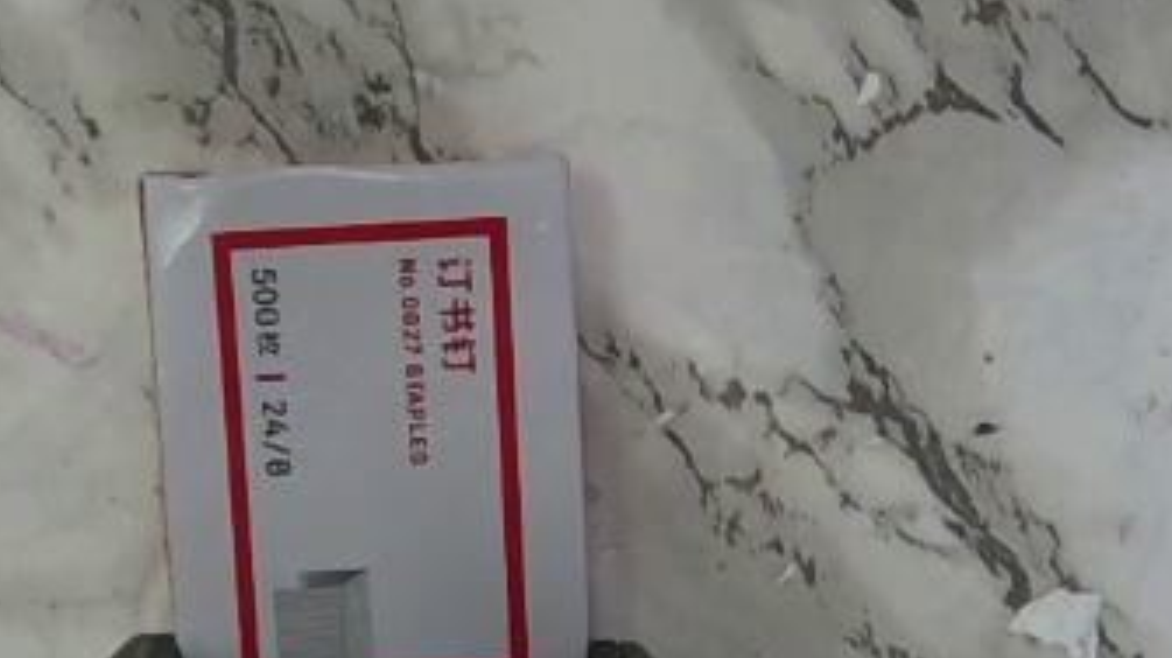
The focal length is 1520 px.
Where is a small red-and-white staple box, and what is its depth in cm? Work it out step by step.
Position in the image: (369, 470)
Opposite edges: (170, 544), (585, 522)
Size in pixels = √((585 - 170)² + (544 - 522)²) = 416 px
Actual size ≈ 4.0 cm
Distance from the camera = focal length · actual size / size in pixels = 1520 · 4.0 / 416 = 14.6 cm
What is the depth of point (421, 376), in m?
0.145
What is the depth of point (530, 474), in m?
0.146
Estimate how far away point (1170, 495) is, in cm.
15.0
